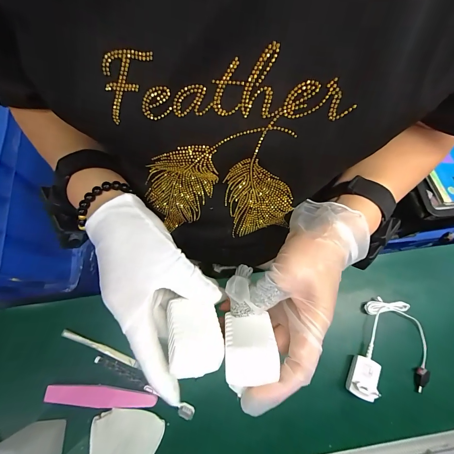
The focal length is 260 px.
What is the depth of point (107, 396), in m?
0.414
